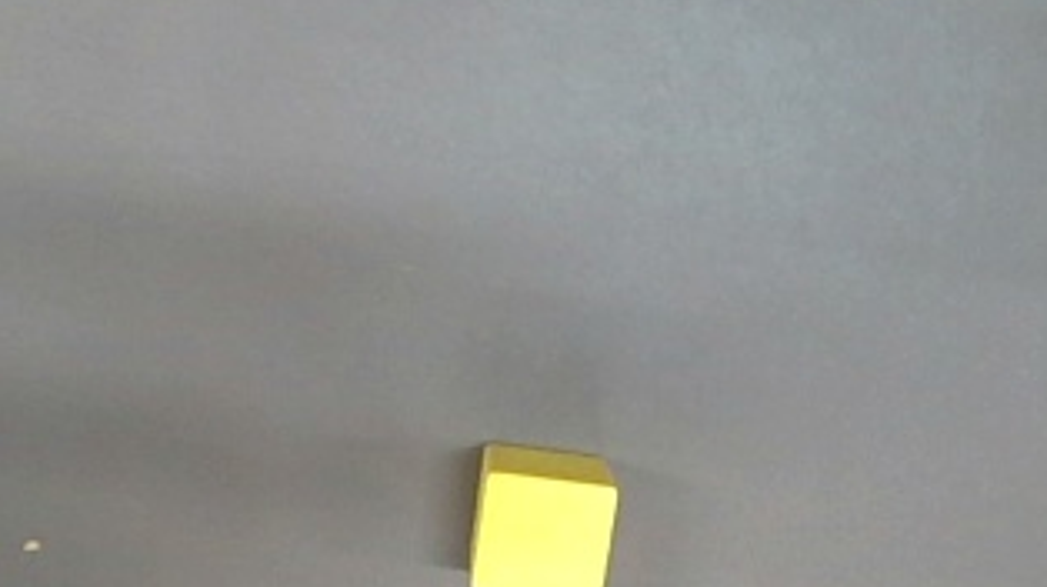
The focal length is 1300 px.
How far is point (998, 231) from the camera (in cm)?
51.3
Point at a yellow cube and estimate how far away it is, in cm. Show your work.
Location: (545, 505)
Edge pixels: (478, 518), (611, 534)
Size in the image = sqrt((611 - 478)^2 + (534 - 518)^2) = 134 px
Actual size: about 5.0 cm
Depth = focal length * actual size / size in the image = 1300 * 5.0 / 134 = 48.5 cm
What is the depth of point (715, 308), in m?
0.522
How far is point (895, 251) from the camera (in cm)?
51.6
